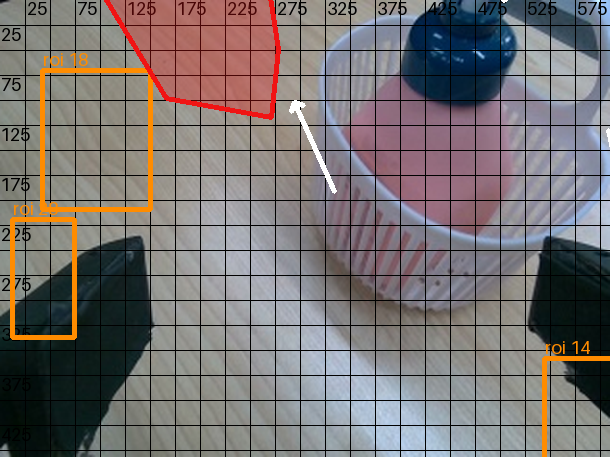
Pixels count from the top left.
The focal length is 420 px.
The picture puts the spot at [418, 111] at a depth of 15.4 centimeters.
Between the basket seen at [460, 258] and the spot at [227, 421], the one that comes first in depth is the basket seen at [460, 258].
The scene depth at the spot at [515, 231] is 22.2 centimeters.
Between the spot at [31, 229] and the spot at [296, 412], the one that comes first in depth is the spot at [296, 412].
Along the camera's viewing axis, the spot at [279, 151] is 29.1 centimeters out.
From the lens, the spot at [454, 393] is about 20.4 centimeters away.
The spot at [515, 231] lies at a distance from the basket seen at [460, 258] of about 8.4 centimeters.
